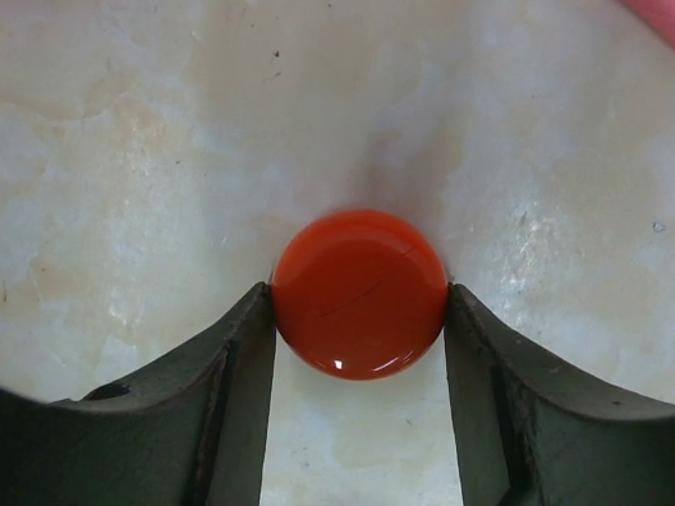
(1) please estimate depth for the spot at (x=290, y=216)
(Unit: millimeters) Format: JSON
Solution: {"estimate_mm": 149}
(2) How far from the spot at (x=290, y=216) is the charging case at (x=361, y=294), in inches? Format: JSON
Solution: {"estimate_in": 1.3}
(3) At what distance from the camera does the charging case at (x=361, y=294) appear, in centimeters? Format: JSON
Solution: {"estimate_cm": 13.4}
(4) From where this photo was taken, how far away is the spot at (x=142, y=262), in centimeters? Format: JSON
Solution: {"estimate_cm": 15.6}
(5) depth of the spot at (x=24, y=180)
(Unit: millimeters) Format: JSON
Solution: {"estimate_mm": 150}
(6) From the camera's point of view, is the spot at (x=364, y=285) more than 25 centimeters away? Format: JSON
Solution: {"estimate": false}
